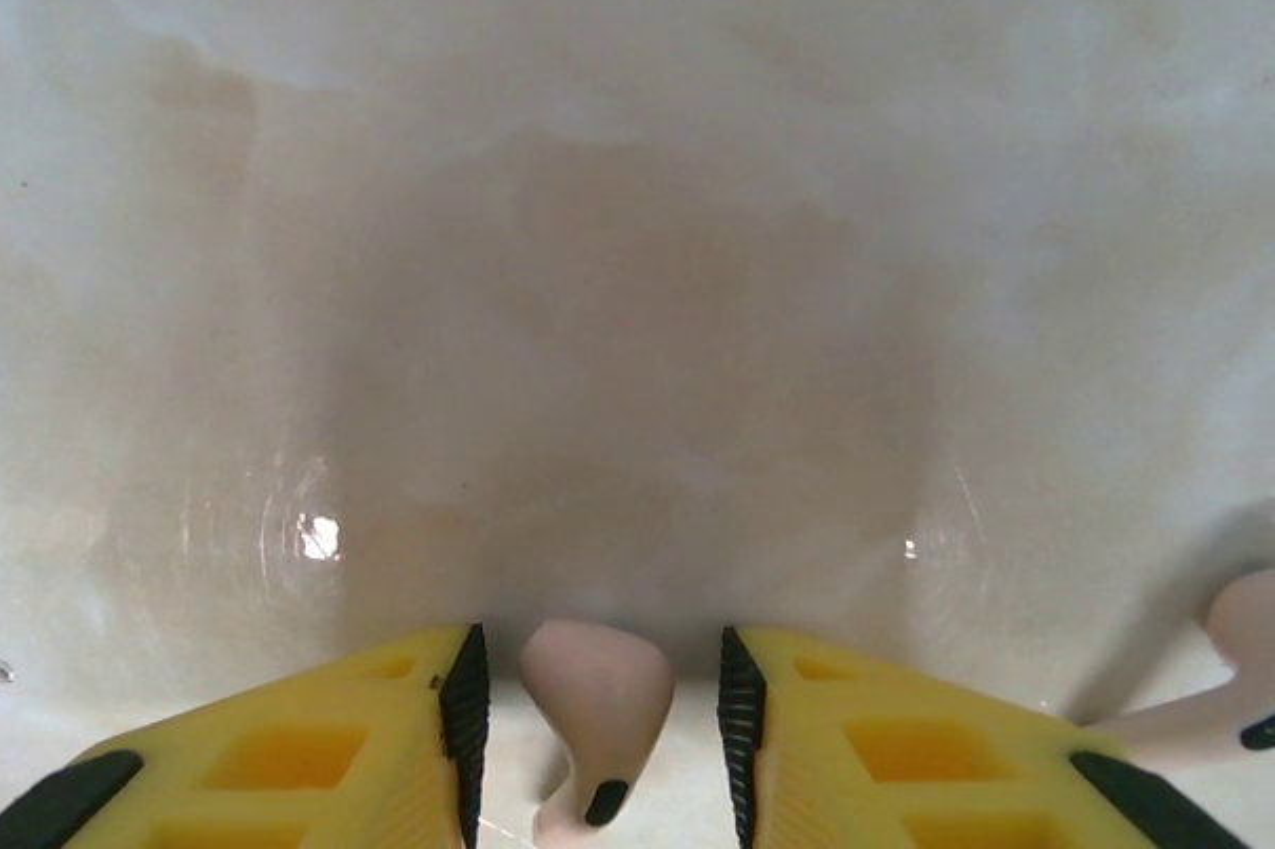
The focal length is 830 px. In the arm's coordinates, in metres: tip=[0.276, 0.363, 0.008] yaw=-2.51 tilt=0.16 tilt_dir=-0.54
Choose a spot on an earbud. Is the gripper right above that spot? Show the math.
Earbud: pixel (603, 685)
Going straight down, the gripper lands at: (606, 665)
Gap right in the picture ≈ 0.000 m
Gap up in the picture ≈ 0.002 m
Picture right, in the arm's axes = (cos(yaw), sin(yaw)) = (cos(-2.51), sin(-2.51)) = (-0.807, -0.590)
Picture up, in the arm's axes = (-sin(yaw), cos(yaw)) = (0.590, -0.807)
Move = gap right · picture right + gap up · picture up = 0.000 · (-0.807, -0.590) + 0.002 · (0.590, -0.807) = (0.001, -0.002) m
Goal = tip + move = (0.276, 0.363) + (0.001, -0.002) = (0.277, 0.361) m
Distance to move = √(0.001² + (-0.002)²) = 0.002 m
Lined up (within 0.02 m)? 0.002 < 0.02, so yes
